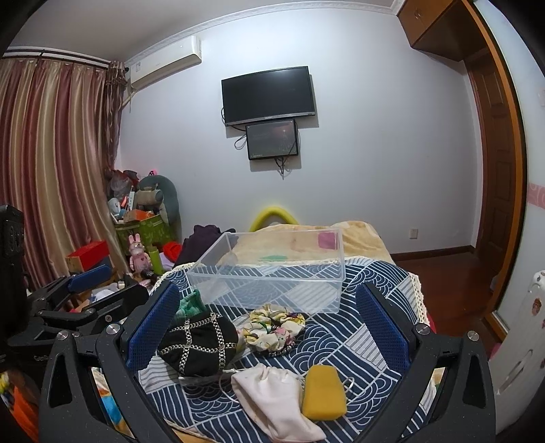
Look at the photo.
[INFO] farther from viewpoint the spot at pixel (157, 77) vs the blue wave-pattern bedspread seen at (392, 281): The spot at pixel (157, 77)
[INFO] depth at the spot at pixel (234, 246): 47 centimetres
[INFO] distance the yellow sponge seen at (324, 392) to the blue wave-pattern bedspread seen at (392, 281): 24 centimetres
